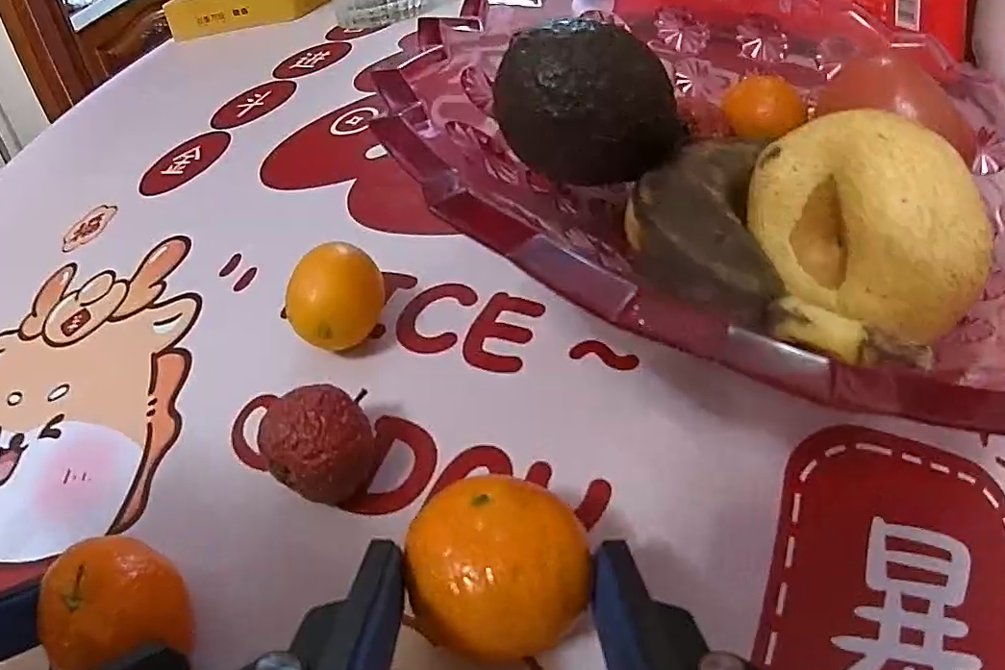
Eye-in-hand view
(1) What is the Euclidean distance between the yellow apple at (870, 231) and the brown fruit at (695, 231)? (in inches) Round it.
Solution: Roughly 2 in in a straight line.
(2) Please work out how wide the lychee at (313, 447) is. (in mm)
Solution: About 34 mm, judging by the image.
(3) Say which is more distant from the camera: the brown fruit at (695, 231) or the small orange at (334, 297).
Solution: The small orange is the more distant one.
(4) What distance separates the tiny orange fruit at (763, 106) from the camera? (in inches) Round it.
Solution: 8 in from the camera.
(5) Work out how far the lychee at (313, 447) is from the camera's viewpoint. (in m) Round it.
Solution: Close to 0.14 m.
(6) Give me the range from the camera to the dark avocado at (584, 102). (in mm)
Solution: 150 mm or so.
